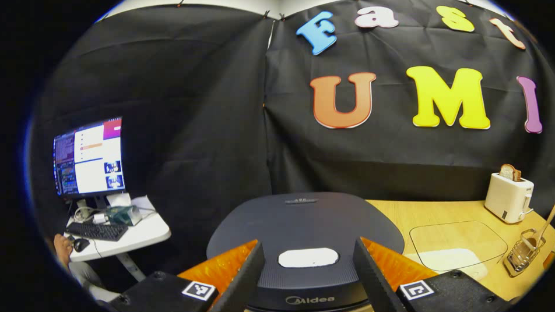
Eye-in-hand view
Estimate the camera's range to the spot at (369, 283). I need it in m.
0.08 m.
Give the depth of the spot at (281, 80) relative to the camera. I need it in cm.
88 cm.
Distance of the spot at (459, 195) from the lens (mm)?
452 mm.
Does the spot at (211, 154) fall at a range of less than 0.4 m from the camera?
No.
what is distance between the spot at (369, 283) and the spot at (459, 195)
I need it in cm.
76 cm.
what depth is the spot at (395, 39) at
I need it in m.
0.52 m.
